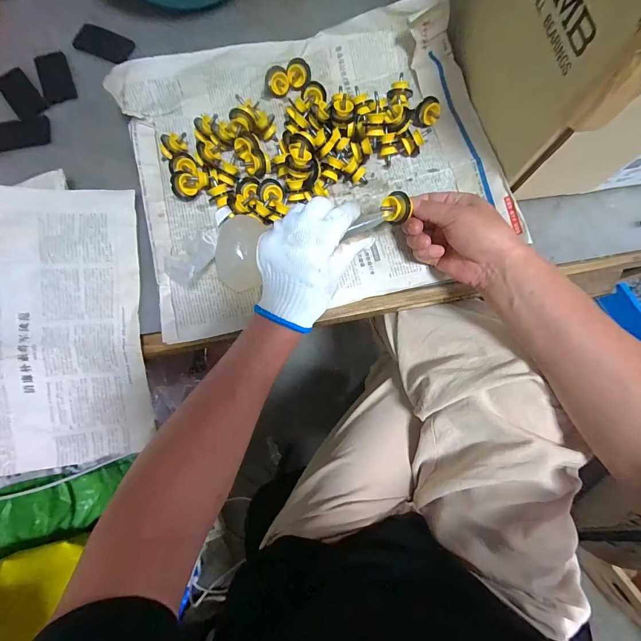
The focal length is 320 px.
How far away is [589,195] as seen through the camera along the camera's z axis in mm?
418

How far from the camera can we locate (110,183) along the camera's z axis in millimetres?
429

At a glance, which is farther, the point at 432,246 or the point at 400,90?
the point at 400,90

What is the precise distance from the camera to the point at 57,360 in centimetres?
37.5

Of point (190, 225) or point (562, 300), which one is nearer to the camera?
point (562, 300)

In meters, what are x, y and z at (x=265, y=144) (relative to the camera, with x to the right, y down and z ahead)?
(-0.074, -0.239, 0.438)

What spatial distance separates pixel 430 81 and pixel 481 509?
1.743ft

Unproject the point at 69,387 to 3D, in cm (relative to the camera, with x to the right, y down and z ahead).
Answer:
(-29.7, 7.9, 38.2)

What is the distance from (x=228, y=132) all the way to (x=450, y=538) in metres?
0.552

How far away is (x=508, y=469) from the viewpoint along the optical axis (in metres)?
0.319

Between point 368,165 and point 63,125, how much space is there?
16.72 inches

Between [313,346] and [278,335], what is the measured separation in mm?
668

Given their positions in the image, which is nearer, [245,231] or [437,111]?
[245,231]

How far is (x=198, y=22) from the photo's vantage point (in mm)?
495

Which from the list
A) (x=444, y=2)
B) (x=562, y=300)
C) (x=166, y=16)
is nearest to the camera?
(x=562, y=300)

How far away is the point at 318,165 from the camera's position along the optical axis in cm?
40.8

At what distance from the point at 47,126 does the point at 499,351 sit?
0.654 meters

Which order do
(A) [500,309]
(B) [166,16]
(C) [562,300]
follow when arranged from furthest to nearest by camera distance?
(B) [166,16]
(A) [500,309]
(C) [562,300]

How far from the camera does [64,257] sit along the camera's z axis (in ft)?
1.256

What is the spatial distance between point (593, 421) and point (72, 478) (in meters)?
0.839

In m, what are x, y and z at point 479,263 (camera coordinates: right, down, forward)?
(0.162, -0.058, 0.330)

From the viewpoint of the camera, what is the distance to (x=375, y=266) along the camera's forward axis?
0.401 m

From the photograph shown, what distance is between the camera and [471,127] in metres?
0.424
